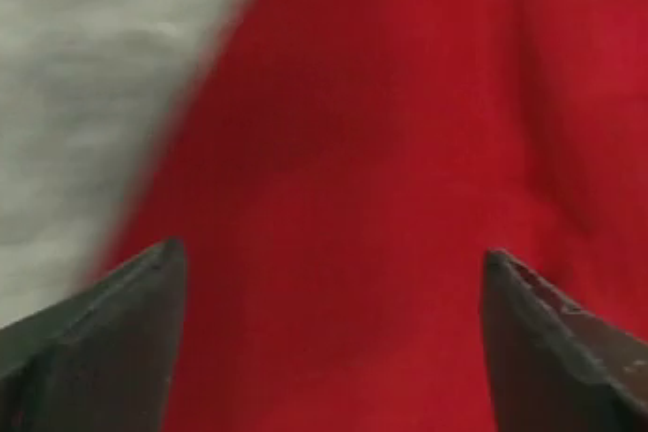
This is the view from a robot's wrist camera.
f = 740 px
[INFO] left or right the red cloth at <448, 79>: Right.
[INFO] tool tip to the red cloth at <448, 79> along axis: 0.11 m.
